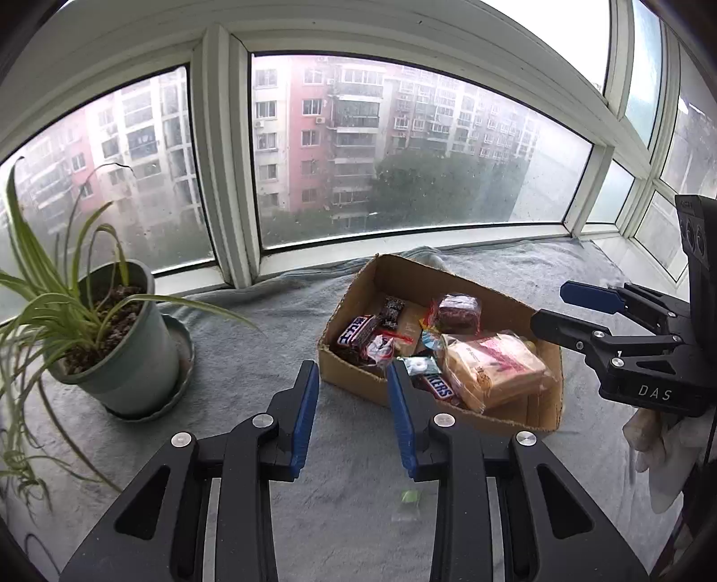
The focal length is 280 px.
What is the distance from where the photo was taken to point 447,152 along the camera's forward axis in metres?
0.39

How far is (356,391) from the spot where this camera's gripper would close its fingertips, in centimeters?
14.9

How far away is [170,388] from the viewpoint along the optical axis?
23.7 centimetres

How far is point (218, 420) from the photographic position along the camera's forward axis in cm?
23.8

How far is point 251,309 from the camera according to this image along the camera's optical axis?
13.65 inches

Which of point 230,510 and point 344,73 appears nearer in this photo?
point 230,510

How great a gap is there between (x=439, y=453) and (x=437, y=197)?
1.499 ft

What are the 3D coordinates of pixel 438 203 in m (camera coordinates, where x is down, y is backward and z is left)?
(-0.167, -0.454, -0.151)

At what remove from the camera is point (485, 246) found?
1.682 feet

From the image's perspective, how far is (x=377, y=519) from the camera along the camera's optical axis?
7.30 inches

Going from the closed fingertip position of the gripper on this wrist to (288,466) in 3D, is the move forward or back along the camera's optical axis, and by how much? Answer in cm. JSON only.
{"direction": "back", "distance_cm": 7.0}

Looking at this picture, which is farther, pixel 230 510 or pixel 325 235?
pixel 325 235

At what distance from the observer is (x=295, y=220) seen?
1.258ft

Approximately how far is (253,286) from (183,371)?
148 millimetres

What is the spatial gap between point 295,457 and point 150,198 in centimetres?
36.4

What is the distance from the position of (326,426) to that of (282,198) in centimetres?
28.9

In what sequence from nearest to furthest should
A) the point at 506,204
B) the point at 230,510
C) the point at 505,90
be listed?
the point at 230,510 < the point at 505,90 < the point at 506,204

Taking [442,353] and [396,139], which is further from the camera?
[396,139]

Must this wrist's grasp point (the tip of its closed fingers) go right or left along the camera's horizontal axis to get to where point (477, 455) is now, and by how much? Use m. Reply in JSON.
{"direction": "right", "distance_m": 0.030}

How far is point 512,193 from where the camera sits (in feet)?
1.63

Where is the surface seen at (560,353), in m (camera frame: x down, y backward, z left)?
(0.065, -0.251, -0.243)

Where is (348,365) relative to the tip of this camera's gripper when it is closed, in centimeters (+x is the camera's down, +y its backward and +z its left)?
(2.4, -10.1, 0.4)

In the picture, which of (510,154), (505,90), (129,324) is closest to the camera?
(129,324)

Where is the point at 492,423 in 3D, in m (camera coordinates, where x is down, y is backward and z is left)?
(0.111, -0.203, -0.123)

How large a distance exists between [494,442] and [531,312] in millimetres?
311

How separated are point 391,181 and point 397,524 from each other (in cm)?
43.6

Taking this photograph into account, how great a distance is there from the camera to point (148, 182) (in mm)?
254
